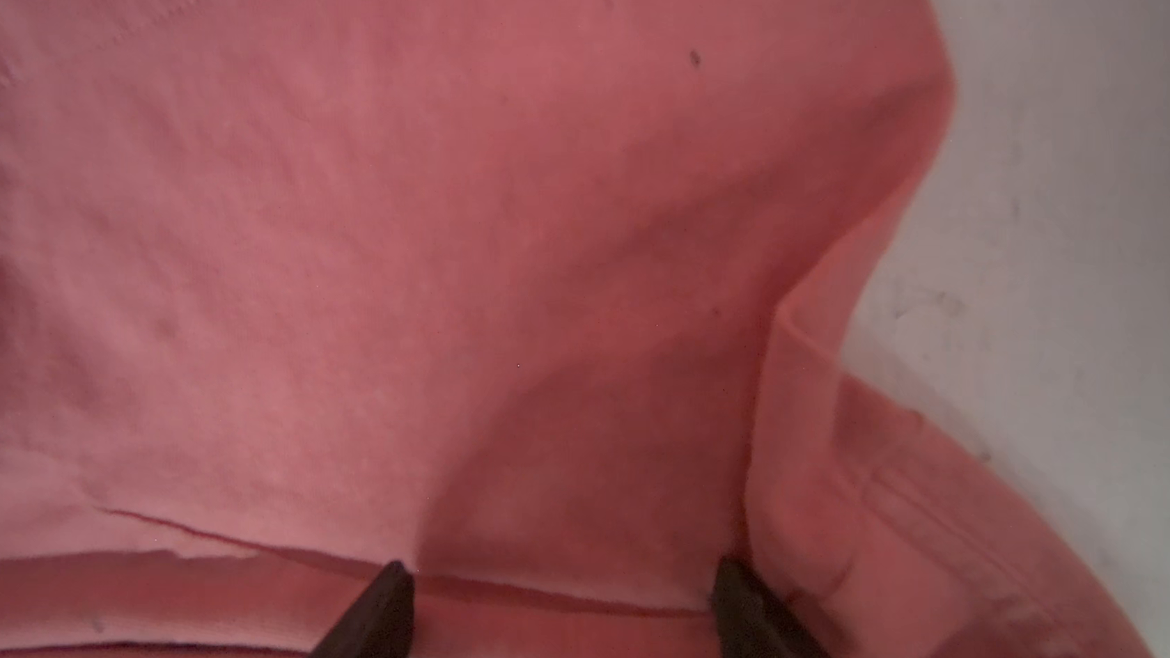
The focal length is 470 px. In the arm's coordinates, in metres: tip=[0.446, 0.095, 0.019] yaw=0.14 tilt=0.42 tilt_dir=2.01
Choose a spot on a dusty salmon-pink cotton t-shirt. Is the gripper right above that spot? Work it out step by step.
Dusty salmon-pink cotton t-shirt: pixel (432, 200)
Spot straight below the gripper: (557, 573)
Error right in the picture ≈ -0.025 m
Error up in the picture ≈ 0.074 m
Picture right, in the arm's axes = (cos(yaw), sin(yaw)) = (cos(0.14), sin(0.14)) = (0.990, 0.140)
Picture up, in the arm's axes = (-sin(yaw), cos(yaw)) = (-0.140, 0.990)
Move = error right × picture right + error up × picture up = -0.025 × (0.990, 0.140) + 0.074 × (-0.140, 0.990) = (-0.035, 0.070) m
Goal = tip + move = (0.446, 0.095) + (-0.035, 0.070) = (0.411, 0.165) m
Length of the move = √((-0.035)² + 0.070²) = 0.078 m
Lined up (within 0.02 m)? 0.078 ≥ 0.02, so no
